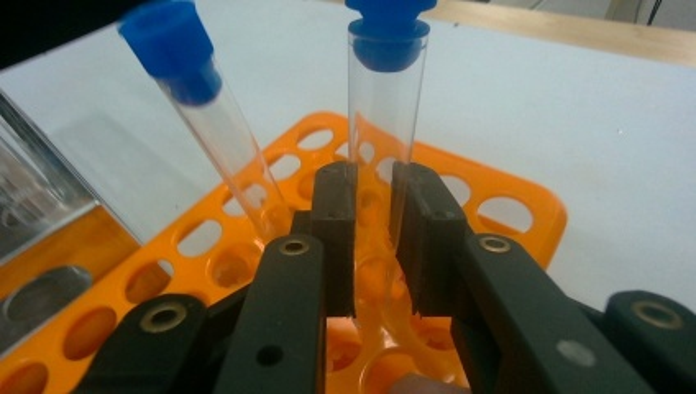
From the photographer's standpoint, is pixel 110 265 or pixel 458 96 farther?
pixel 458 96

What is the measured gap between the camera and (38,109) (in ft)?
1.051

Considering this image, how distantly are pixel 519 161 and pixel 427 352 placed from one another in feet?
0.501

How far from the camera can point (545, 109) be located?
233 mm

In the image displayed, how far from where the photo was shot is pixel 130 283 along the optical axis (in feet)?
0.416

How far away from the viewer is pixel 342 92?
278mm

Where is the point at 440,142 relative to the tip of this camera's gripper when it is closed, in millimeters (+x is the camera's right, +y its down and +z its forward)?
(50, -41, 112)

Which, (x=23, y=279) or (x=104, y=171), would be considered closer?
(x=23, y=279)

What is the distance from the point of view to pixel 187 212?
0.474 ft

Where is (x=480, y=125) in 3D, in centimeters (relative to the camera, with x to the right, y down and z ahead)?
(8.6, -4.6, 23.1)

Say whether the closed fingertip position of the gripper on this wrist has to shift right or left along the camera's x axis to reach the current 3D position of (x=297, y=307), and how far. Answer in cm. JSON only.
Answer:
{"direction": "left", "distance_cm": 1.7}

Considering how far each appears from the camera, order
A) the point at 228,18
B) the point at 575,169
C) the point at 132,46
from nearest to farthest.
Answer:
the point at 132,46
the point at 575,169
the point at 228,18

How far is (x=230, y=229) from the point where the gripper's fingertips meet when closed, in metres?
0.059

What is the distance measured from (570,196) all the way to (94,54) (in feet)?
1.553

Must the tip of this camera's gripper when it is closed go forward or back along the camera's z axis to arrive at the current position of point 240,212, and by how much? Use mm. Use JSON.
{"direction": "forward", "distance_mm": 32}

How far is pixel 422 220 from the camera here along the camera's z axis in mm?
78

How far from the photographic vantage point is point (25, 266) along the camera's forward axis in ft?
0.366

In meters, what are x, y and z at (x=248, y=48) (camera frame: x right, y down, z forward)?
(-0.099, -0.148, 0.355)

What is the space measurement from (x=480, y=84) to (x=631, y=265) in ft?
0.519

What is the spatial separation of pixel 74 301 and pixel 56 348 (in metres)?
0.016

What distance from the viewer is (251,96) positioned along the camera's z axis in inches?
11.47

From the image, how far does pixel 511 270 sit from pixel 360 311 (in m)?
0.042

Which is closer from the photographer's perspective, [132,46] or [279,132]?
[132,46]

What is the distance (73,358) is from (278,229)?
76mm

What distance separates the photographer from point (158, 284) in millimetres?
133

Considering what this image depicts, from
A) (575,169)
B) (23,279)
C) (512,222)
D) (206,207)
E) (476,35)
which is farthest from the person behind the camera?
(476,35)

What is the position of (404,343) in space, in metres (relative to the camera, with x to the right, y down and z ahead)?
(0.015, 0.039, 0.094)
